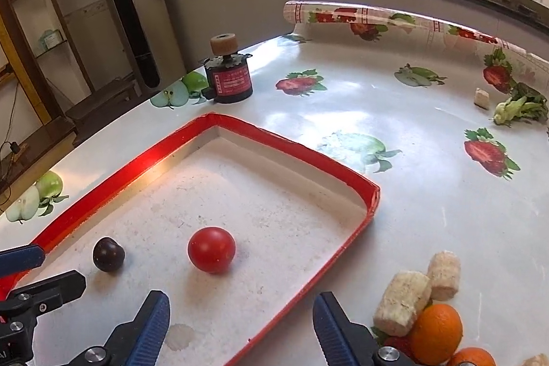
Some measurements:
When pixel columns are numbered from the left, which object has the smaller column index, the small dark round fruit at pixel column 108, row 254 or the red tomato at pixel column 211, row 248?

the small dark round fruit

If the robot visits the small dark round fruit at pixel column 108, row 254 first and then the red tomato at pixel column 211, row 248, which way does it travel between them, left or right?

right

